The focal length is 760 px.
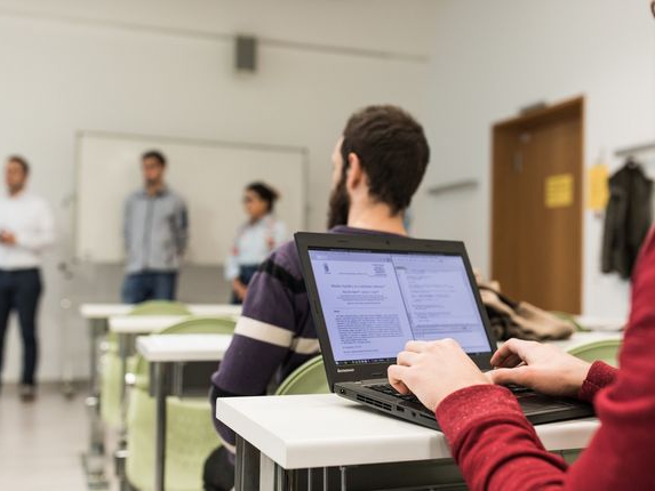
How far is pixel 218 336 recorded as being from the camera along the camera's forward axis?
2.07 metres

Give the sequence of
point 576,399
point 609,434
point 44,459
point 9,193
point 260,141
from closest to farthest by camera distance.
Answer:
point 609,434 < point 576,399 < point 44,459 < point 9,193 < point 260,141

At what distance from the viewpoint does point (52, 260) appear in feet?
18.9

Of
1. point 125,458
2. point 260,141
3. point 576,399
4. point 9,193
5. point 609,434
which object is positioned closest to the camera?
point 609,434

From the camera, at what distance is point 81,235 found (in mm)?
5529

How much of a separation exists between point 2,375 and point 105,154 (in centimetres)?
181

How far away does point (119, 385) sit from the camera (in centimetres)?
290

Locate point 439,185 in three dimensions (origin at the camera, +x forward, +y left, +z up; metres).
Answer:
(6.47, -0.95, 0.51)

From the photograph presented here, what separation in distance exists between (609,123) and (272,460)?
4222mm

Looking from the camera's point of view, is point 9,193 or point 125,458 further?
point 9,193

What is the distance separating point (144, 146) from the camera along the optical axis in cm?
572

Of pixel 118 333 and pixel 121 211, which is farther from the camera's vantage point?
pixel 121 211

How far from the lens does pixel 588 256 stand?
15.3ft

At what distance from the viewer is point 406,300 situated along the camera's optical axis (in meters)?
1.04

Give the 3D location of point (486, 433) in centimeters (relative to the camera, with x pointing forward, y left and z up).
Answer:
(65, -14, -16)

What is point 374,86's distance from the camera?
665 cm

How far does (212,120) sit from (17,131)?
146 centimetres

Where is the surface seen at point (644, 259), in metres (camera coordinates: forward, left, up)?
(0.54, -0.23, -0.01)

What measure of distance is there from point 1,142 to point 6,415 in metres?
2.14

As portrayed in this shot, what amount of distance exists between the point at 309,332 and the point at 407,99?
5.60m

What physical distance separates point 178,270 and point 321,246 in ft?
16.1

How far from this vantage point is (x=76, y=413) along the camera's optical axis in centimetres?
460

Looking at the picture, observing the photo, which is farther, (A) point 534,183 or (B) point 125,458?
(A) point 534,183
